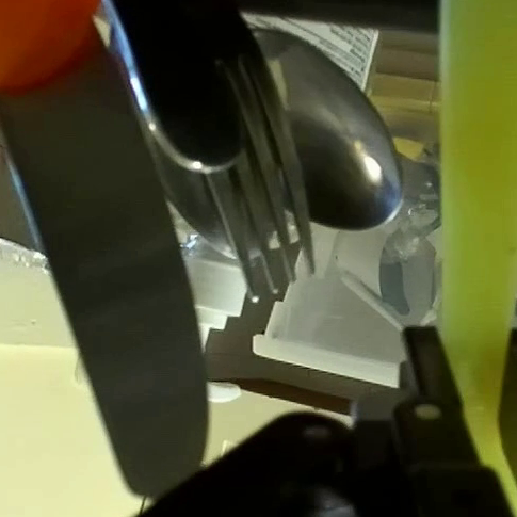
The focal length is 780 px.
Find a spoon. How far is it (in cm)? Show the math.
Pixel: (341, 138)
Edge pixels: (310, 44), (368, 229)
Size in pixels = √((368 − 310)² + (229 − 44)²) = 194 px
True size ≈ 4.8 cm
Depth = focal length × true size / size in pixels = 780 × 4.8 / 194 = 19.3 cm
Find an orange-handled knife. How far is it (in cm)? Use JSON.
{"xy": [101, 261], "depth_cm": 12.6}
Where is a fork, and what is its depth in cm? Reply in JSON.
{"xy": [261, 177], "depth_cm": 18.1}
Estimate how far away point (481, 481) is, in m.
0.101
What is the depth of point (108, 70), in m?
0.142
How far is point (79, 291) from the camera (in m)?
0.124
